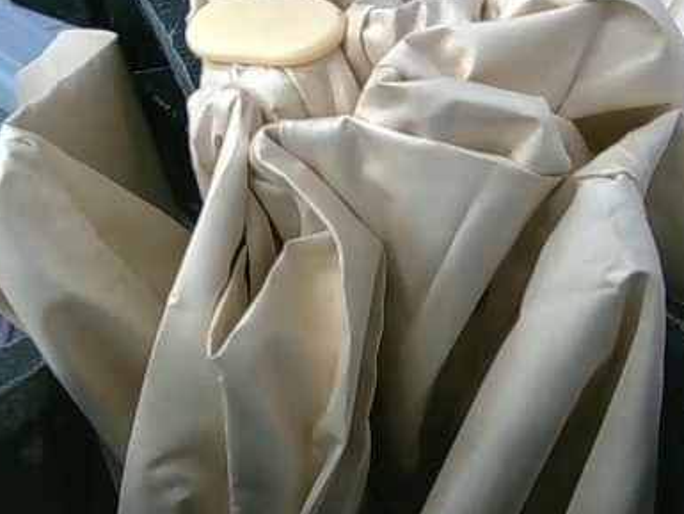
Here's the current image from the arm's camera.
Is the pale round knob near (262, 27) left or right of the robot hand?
Left, I think.
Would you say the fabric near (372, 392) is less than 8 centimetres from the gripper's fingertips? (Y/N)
Y
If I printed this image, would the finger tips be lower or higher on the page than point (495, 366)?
In the image, the finger tips appear higher than point (495, 366).
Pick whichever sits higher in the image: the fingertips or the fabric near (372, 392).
In the image, the fingertips appear higher than the fabric near (372, 392).
